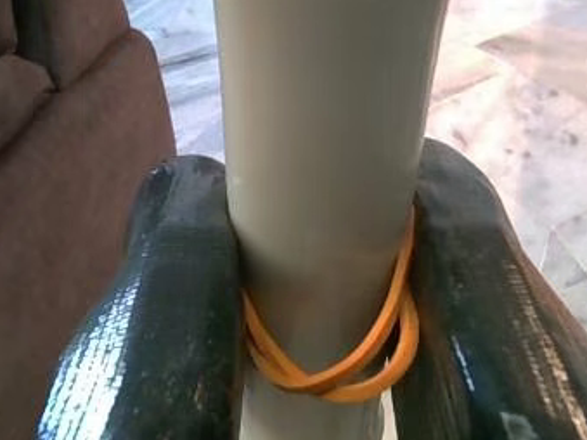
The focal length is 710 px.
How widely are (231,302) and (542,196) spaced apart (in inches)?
48.79

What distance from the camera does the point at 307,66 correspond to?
2.37 inches

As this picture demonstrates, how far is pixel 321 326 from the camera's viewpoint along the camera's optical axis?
0.08m

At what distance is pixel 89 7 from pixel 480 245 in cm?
92.5

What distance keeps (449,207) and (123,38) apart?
38.31 inches

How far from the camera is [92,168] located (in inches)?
36.01

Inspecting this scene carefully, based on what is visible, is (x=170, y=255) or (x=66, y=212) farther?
(x=66, y=212)

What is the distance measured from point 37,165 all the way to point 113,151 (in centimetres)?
13.9

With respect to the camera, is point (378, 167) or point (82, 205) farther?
point (82, 205)

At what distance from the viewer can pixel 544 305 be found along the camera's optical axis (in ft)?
0.21

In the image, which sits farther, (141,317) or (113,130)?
(113,130)

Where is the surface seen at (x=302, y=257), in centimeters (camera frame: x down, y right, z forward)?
(0.4, 0.1, 7.2)

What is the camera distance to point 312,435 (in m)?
0.09

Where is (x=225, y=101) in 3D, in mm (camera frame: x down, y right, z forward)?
(-11, -7, 68)

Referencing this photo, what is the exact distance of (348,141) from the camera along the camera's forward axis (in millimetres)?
64

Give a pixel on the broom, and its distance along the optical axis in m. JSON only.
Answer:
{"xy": [329, 80], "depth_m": 0.061}

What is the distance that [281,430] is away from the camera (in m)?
0.09

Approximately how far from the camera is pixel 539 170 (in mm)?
1281
